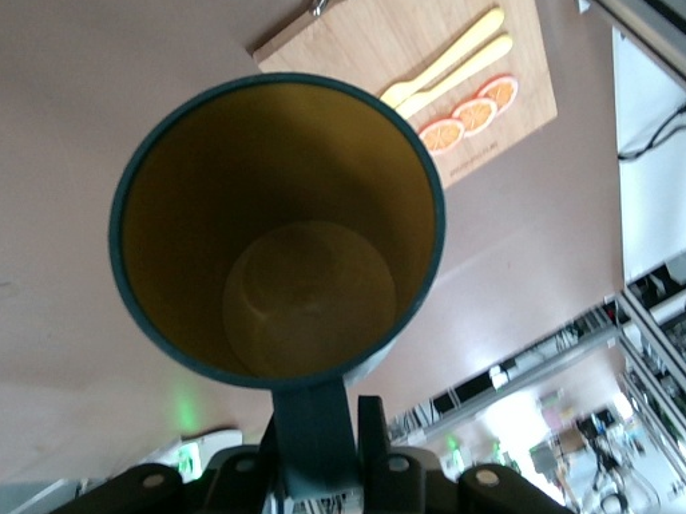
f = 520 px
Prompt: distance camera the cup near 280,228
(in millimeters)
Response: Its depth is about 198 mm.

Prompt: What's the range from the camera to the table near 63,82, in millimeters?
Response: It's 396 mm away.

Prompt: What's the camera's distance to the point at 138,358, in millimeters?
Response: Close to 764 mm.

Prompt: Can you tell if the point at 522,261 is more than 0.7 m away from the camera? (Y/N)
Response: Y

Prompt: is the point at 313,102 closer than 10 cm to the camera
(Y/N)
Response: N

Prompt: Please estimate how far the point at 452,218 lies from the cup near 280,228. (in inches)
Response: It comes to 24.4 in.

